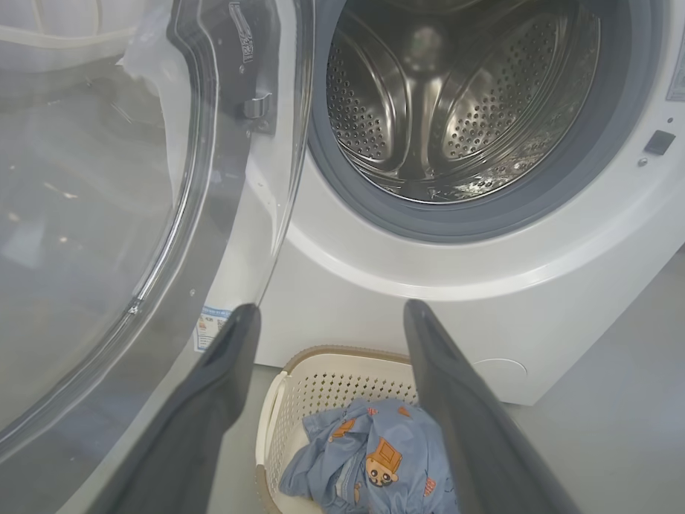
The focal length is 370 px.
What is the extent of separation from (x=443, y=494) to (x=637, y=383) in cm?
55.8

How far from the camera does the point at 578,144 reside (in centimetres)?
36.5

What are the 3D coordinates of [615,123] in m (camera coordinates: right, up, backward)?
(0.255, 0.125, -0.337)

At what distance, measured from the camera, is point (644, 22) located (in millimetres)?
284

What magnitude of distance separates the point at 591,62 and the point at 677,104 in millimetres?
84

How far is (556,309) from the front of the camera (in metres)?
0.464

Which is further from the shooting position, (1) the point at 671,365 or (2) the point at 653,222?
(1) the point at 671,365

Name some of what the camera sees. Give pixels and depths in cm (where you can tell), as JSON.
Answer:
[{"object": "basket", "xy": [326, 375], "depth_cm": 49.8}, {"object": "door glass", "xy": [15, 211]}]

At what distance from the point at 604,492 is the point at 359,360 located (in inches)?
16.22

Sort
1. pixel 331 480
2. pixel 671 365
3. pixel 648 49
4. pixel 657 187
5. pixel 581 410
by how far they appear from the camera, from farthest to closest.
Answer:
1. pixel 671 365
2. pixel 581 410
3. pixel 331 480
4. pixel 657 187
5. pixel 648 49

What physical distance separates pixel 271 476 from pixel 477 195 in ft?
1.233

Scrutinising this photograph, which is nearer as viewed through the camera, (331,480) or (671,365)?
(331,480)

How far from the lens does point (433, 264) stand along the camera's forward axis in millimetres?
451

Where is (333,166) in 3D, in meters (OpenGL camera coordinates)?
(-0.009, 0.091, -0.375)

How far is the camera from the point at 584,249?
41.5 cm

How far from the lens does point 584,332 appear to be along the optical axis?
1.597 feet

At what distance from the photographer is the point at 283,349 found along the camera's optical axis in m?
0.539

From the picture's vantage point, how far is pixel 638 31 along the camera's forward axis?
11.35 inches
